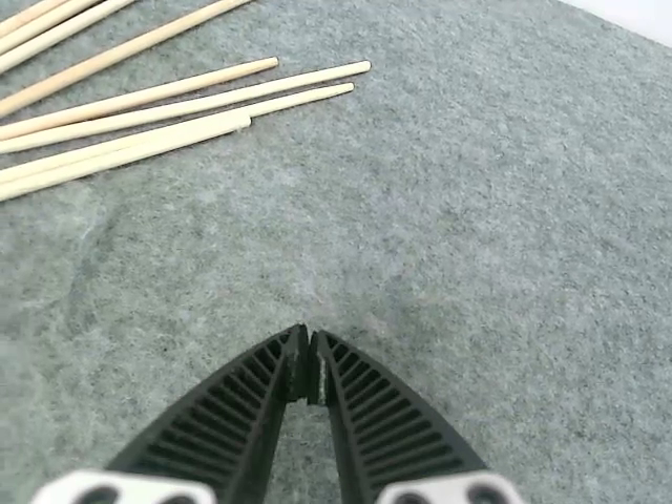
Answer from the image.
the spot at (522,209) behind the spot at (282,210) (depth)	4.0 cm
the spot at (35,205) camera distance	18.0 cm
the spot at (657,455) compared to the spot at (360,473), nearer	The spot at (360,473)
the spot at (345,369) distance from lens	12.2 cm
the spot at (482,141) z-depth	26.1 cm
